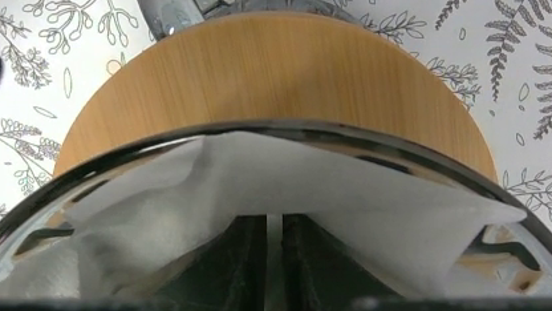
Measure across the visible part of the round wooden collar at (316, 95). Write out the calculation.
Physical size ≈ 8.7 cm
Edge pixels: (94, 94), (456, 97)
Size in the image = √((456 - 94)² + (97 - 94)²) = 362 px
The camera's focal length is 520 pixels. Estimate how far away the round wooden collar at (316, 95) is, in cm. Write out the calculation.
Distance from the camera = focal length × physical size / size in the image = 520 × 8.7 / 362 = 12.5 cm
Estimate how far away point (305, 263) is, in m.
0.094
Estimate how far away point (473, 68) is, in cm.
23.0
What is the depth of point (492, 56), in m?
0.228
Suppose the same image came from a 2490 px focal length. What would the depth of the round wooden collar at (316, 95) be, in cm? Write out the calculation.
Distance from the camera = focal length × physical size / size in the image = 2490 × 8.7 / 362 = 59.8 cm
